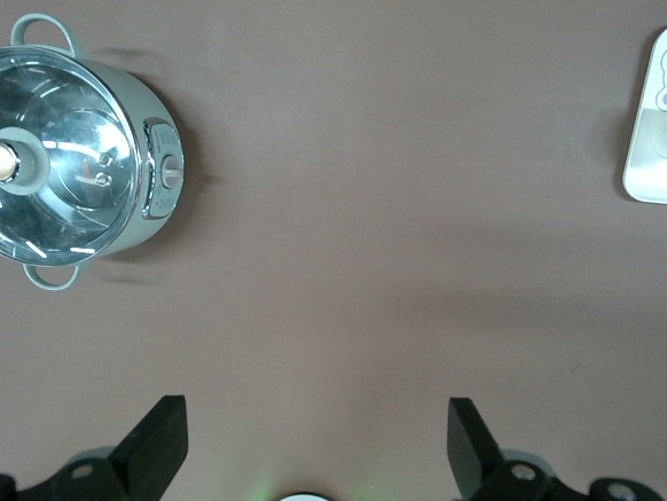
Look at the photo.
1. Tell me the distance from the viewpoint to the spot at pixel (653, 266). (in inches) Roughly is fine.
24 inches
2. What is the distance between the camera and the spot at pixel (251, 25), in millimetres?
585 millimetres
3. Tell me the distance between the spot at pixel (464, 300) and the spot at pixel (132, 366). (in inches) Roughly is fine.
20 inches
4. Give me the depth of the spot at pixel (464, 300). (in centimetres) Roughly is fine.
63 centimetres
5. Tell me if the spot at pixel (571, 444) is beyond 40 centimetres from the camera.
yes
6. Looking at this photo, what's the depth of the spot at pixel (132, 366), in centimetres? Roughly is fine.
70 centimetres
